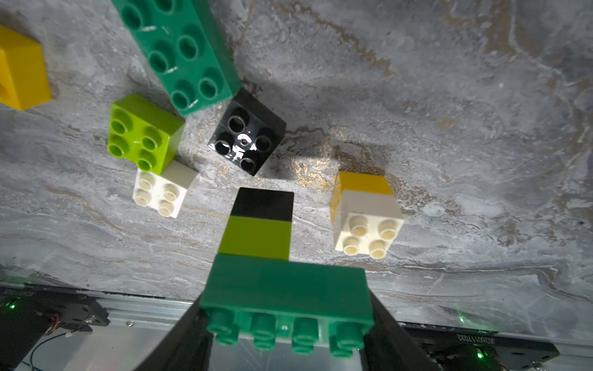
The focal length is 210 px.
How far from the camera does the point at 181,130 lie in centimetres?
13.1

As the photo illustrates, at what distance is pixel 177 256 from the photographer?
0.216 metres

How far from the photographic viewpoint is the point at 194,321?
0.073 m

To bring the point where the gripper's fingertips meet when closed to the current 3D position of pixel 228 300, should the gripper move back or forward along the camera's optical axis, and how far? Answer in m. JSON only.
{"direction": "back", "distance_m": 0.023}

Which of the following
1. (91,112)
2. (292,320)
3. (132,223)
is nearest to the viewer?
(292,320)

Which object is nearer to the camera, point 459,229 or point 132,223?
point 459,229

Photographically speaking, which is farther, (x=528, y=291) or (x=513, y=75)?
(x=528, y=291)

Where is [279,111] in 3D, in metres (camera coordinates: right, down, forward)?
(-0.005, -0.039, 0.124)

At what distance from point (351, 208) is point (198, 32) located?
0.108 meters

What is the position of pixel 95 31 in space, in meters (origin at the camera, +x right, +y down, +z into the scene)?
(-0.099, -0.072, 0.107)

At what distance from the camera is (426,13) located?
94mm

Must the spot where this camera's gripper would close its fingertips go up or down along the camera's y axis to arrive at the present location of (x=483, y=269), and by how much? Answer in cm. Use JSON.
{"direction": "down", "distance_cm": 2.5}

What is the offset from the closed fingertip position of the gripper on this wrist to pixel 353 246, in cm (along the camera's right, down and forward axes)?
(3.9, -1.4, 2.9)

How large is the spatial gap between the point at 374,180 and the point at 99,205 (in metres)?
0.227

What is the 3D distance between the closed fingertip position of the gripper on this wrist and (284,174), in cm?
7.7

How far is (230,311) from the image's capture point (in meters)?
0.072

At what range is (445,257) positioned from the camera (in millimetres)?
185

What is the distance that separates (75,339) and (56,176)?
1.358 ft

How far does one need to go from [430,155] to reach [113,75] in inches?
7.72

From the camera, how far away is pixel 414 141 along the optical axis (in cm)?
12.8

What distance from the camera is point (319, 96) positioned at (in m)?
0.117

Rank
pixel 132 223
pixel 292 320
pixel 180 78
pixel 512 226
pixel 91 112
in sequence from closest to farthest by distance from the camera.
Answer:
pixel 292 320 → pixel 180 78 → pixel 91 112 → pixel 512 226 → pixel 132 223

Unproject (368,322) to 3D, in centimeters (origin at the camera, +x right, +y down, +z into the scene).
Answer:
(2.7, 4.3, 6.8)

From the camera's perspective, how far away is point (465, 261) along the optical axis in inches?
7.35

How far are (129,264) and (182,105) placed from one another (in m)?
0.218

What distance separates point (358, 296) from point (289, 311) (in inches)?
0.98

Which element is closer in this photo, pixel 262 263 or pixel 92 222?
pixel 262 263
